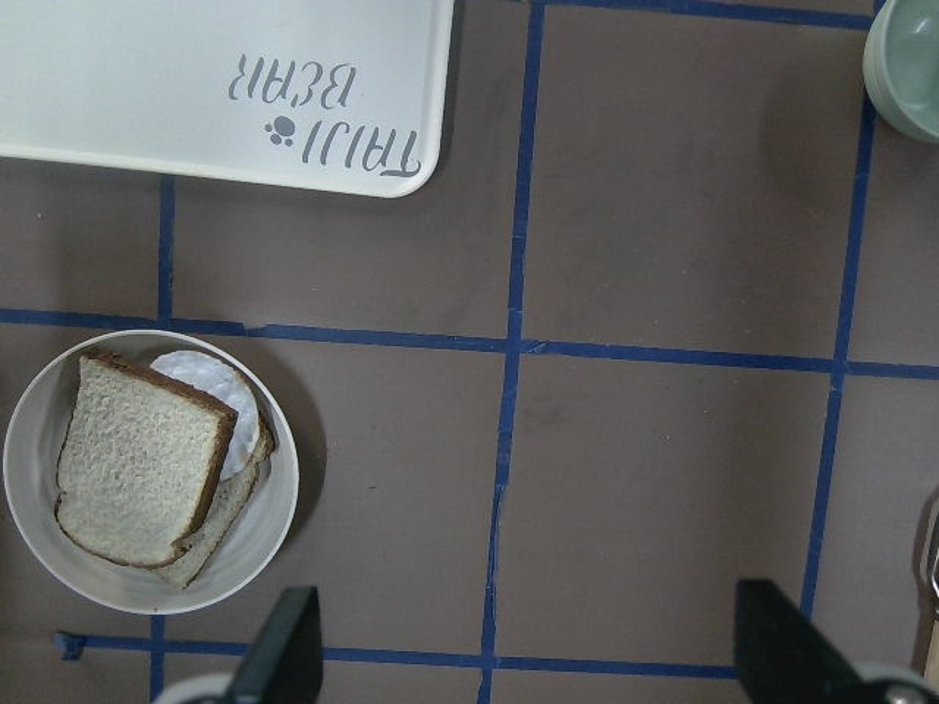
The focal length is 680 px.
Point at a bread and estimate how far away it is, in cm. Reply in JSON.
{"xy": [148, 439], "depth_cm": 44.2}
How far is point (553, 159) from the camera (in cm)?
46.9
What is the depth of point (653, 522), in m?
0.501
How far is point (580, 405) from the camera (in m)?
0.490
